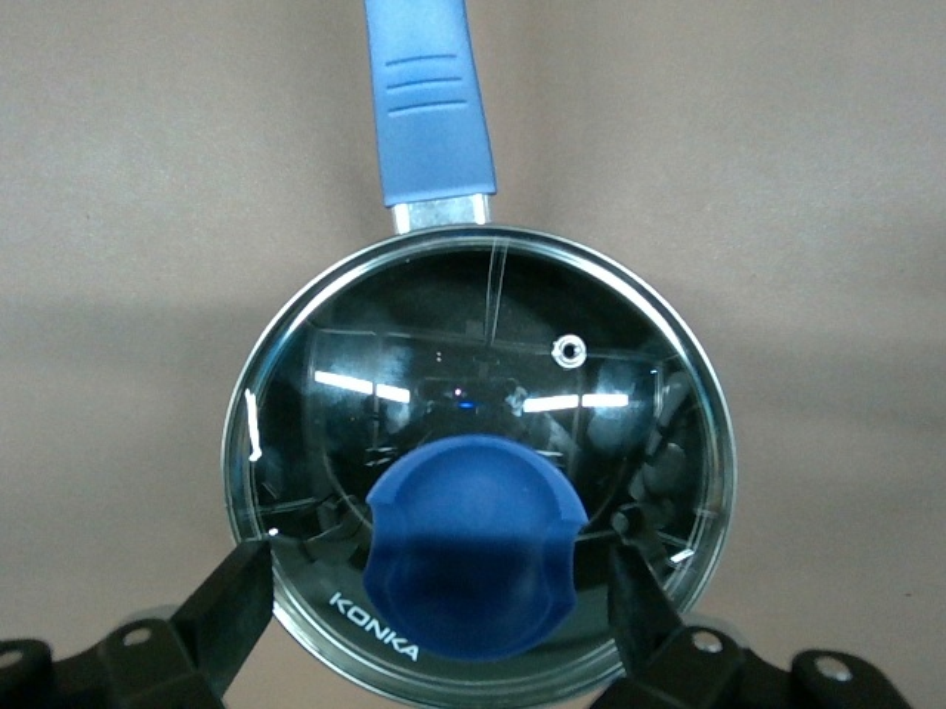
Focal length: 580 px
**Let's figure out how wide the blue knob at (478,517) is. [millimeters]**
Best guess: 51 millimeters.

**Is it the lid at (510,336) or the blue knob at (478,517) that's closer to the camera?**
That would be the blue knob.

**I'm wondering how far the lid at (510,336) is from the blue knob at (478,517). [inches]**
Around 2.6 inches.

